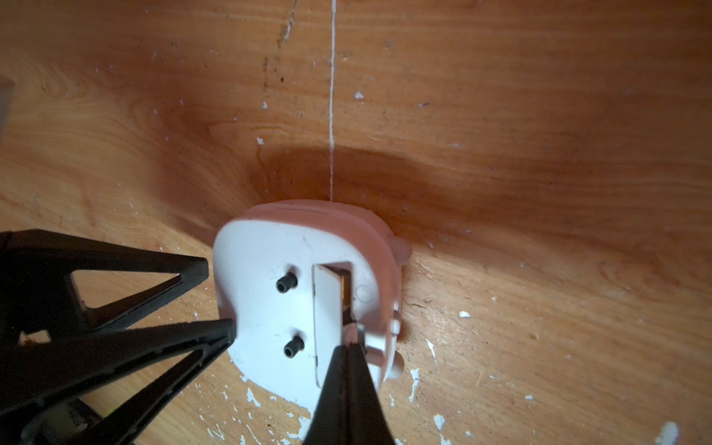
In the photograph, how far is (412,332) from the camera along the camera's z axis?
138 mm

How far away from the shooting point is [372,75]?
0.381 ft

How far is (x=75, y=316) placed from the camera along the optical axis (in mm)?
122

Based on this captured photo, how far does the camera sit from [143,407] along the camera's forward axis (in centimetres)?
10.7

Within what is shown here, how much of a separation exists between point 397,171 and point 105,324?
0.167 meters

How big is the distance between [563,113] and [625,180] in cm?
3.2

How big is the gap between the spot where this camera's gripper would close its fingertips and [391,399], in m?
0.082

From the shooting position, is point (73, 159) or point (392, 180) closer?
point (392, 180)

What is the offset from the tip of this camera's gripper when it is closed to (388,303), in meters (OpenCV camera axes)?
(0.016, -0.017, 0.011)

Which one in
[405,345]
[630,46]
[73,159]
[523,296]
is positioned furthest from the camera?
[73,159]

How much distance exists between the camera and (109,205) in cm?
22.0

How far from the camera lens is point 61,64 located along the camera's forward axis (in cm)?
20.1

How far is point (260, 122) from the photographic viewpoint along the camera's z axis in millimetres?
144

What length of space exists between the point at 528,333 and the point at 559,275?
0.030 metres

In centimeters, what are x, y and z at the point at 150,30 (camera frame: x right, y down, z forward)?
(-12.6, -11.1, 15.9)

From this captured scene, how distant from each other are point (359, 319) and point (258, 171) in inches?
3.97

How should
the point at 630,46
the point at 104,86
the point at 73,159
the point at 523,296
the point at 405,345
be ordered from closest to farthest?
the point at 630,46, the point at 523,296, the point at 405,345, the point at 104,86, the point at 73,159

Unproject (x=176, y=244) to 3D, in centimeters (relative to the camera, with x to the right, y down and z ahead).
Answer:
(-13.7, 2.0, 19.8)

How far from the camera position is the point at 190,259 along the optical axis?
156 mm

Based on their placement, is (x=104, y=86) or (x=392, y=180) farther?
(x=104, y=86)

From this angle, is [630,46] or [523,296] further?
[523,296]

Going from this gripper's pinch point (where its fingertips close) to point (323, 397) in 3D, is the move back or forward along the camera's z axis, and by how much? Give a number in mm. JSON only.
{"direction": "back", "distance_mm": 26}

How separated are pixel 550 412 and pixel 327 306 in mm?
119

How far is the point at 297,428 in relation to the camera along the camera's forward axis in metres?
0.192

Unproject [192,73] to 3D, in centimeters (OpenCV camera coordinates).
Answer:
(-9.6, -8.3, 15.4)

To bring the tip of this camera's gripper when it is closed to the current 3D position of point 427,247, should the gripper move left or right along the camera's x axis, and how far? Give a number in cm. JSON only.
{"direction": "right", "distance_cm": 3.8}

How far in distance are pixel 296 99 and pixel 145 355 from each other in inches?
4.98
